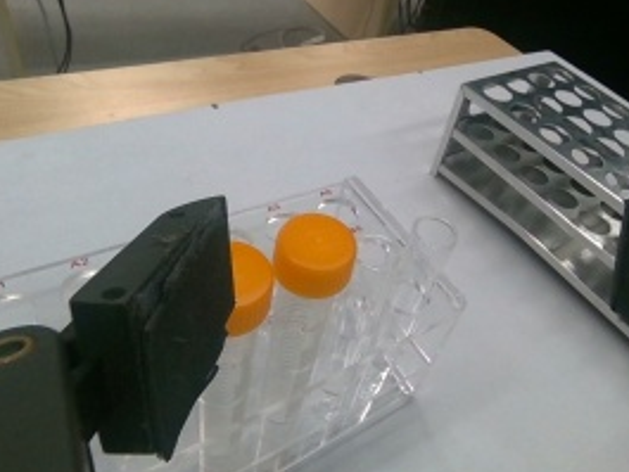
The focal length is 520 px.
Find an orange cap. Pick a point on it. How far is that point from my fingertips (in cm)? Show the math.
Where the fingertips would meet: at (416, 229), depth ≈ 11.2 cm
Orange cap: at (316, 243), depth ≈ 13.1 cm
Ahead = object depth - fingertip depth = 13.1 - 11.2 = 1.9 cm
Right of the fingertips ≈ -2.3 cm
Down from the fingertips ≈ 0.4 cm
Distance = √(ahead² + right² + down²) = √(1.9² + (-2.3)² + 0.4²) = 3.0 cm
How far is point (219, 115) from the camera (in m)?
0.366
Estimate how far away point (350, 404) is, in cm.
21.7
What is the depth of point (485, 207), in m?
0.337
